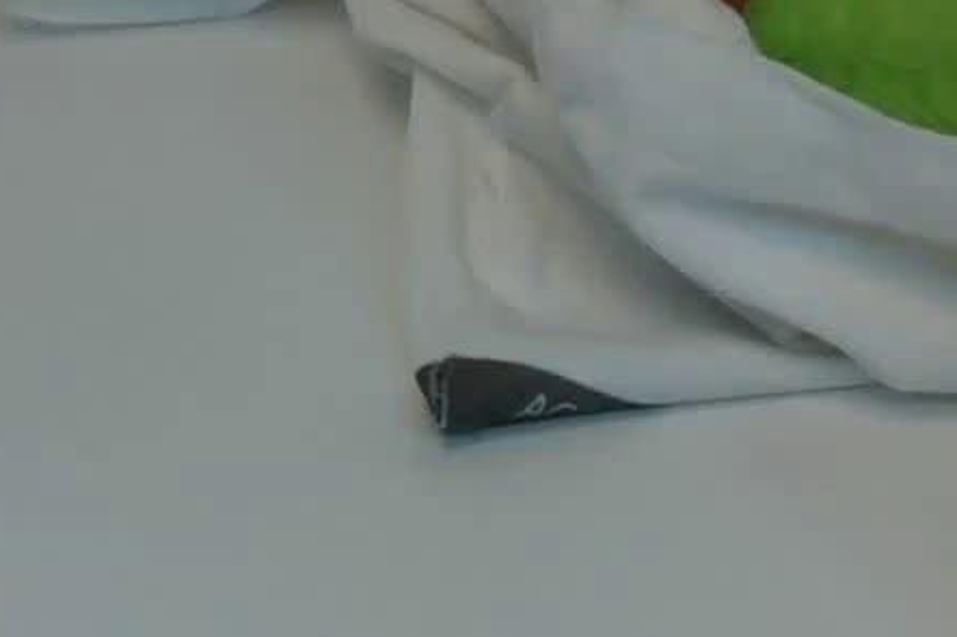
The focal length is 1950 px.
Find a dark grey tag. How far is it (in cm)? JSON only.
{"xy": [506, 394], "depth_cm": 38.7}
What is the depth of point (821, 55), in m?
0.435
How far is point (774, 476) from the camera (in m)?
0.383
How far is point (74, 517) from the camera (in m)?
0.372
